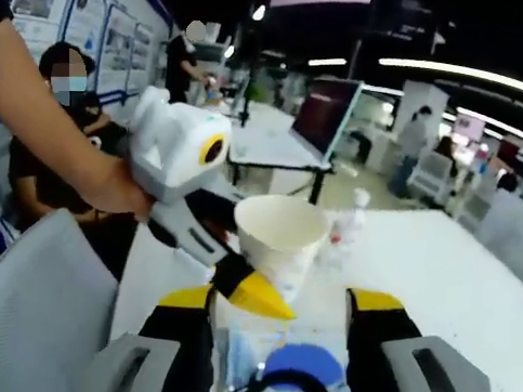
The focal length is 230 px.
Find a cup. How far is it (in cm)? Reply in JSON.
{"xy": [282, 230], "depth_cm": 16.4}
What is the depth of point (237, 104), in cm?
145.9
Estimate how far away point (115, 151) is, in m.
1.263
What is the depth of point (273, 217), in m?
0.177
